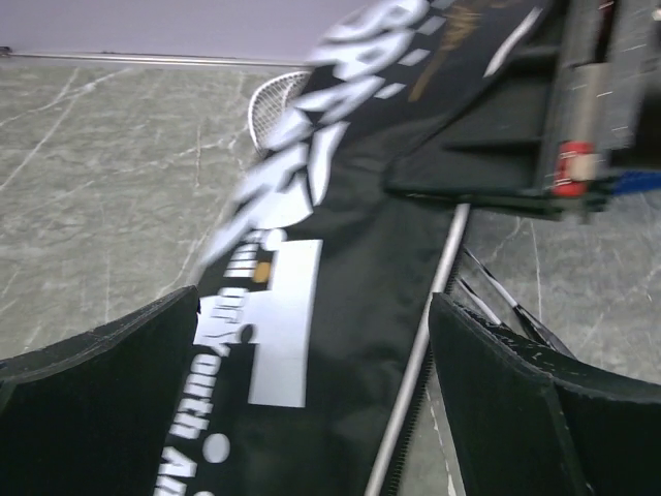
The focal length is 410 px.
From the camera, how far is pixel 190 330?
14.0 centimetres

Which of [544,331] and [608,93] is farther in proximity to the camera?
[544,331]

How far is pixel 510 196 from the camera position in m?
0.164

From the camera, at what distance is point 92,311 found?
0.401m

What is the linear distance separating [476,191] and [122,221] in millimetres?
411

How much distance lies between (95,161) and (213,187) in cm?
14.7

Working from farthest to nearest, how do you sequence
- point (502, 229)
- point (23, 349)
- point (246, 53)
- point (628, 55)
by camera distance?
point (246, 53) > point (502, 229) > point (23, 349) > point (628, 55)

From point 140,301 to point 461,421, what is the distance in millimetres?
380

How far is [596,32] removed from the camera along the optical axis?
5.80 inches

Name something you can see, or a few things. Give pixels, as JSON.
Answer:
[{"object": "bag", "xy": [341, 289]}]

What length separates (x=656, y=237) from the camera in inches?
22.75

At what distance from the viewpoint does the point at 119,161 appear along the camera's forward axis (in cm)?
49.7

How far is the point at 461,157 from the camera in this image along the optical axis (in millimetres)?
183

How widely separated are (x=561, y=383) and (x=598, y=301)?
1.739 feet

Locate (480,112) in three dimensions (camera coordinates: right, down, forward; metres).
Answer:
(0.068, -0.062, 0.181)

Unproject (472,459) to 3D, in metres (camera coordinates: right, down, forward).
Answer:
(0.037, 0.054, 0.103)

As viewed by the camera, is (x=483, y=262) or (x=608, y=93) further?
(x=483, y=262)

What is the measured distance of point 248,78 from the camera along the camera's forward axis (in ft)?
2.004
